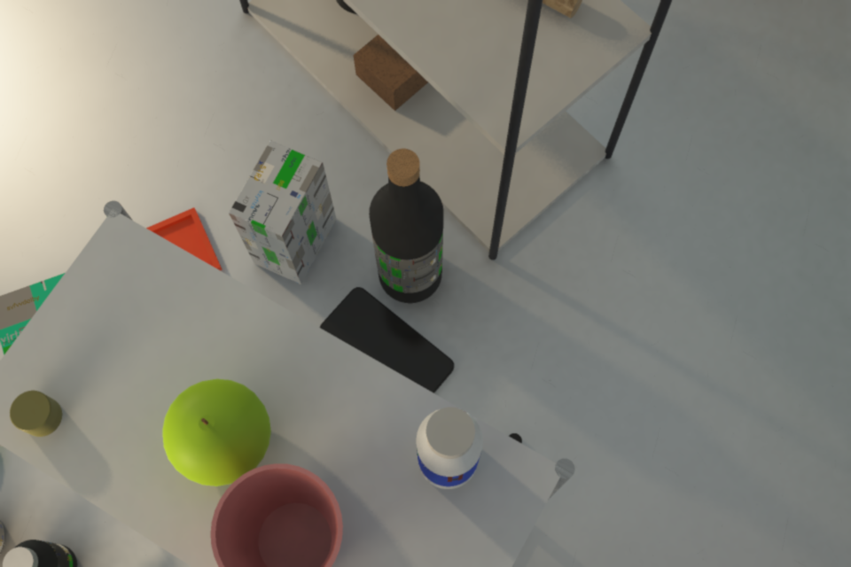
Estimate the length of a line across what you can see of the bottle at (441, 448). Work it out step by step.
True span ~ 4.1 cm
Endpoints: (417, 448), (481, 448)
Apparent span = 481 - 417 = 64 px
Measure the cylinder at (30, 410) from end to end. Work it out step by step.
True span ~ 3.5 cm
Endpoints: (13, 402), (59, 425)
Apparent span = sqrt((59 - 13)**2 + (425 - 402)**2) = 51 px
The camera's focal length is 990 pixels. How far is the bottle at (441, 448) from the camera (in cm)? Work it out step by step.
Distance from the camera = focal length * true span / apparent span = 990 * 4.1 / 64 = 63.4 cm
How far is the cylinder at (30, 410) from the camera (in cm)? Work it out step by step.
Distance from the camera = focal length * true span / apparent span = 990 * 3.5 / 51 = 67.9 cm
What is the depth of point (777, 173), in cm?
121.8
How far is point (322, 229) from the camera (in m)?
1.162
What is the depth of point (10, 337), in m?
1.141
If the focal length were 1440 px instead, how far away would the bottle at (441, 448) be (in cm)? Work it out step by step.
Distance from the camera = focal length * true span / apparent span = 1440 * 4.1 / 64 = 92.2 cm
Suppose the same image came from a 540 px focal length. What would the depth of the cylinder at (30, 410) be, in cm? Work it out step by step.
Distance from the camera = focal length * true span / apparent span = 540 * 3.5 / 51 = 37.1 cm
